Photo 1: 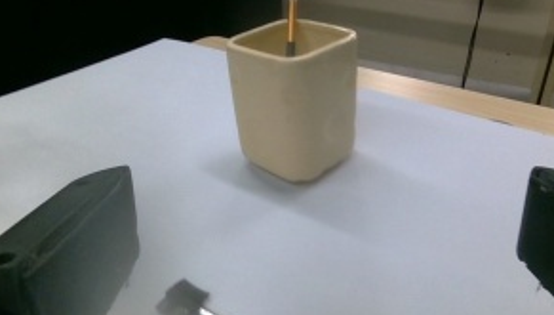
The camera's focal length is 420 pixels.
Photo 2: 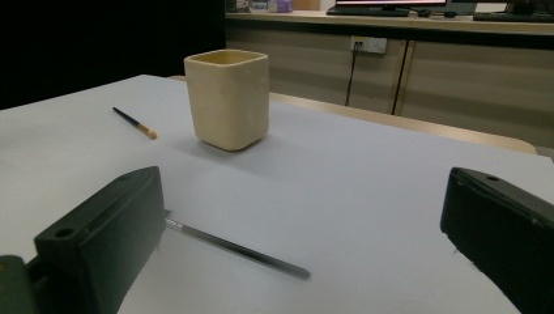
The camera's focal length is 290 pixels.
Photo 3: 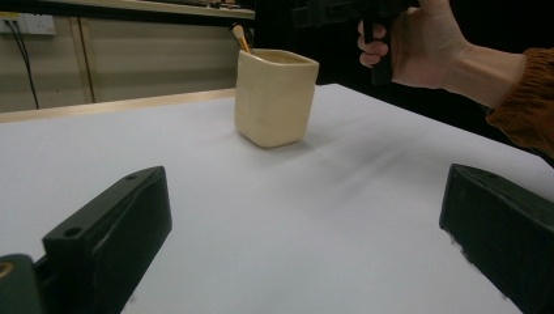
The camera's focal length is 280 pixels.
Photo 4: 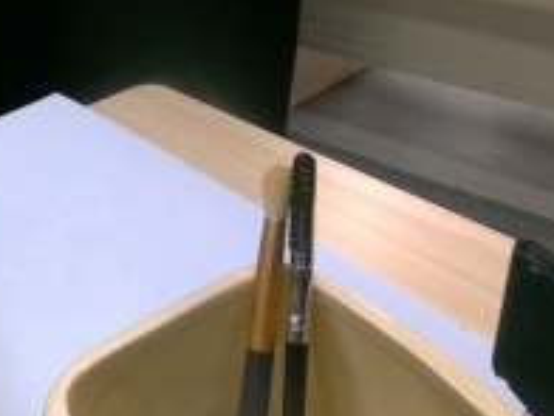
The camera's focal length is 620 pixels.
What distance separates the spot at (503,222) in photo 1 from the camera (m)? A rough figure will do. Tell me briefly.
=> Close to 0.29 m.
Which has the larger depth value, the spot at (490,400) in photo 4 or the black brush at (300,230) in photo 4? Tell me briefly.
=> the black brush at (300,230) in photo 4
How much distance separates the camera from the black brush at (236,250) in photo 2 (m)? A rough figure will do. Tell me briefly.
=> 0.23 m, roughly.
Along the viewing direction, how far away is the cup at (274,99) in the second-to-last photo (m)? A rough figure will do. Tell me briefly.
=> Roughly 0.33 m from the viewpoint.
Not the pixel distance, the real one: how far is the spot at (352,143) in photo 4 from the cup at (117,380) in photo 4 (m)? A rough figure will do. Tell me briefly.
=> Close to 1.66 m.
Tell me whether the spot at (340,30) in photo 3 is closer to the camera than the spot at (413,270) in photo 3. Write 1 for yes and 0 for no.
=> 0
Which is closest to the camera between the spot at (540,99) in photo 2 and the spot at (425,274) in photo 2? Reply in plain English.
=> The spot at (425,274) in photo 2, by the look of it.
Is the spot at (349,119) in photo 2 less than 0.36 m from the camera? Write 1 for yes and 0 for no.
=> 0
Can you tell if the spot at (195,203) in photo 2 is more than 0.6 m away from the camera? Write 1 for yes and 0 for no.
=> 0
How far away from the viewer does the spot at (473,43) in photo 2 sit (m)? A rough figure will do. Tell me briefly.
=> Roughly 0.91 m from the viewpoint.
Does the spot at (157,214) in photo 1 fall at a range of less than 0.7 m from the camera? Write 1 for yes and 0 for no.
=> 1
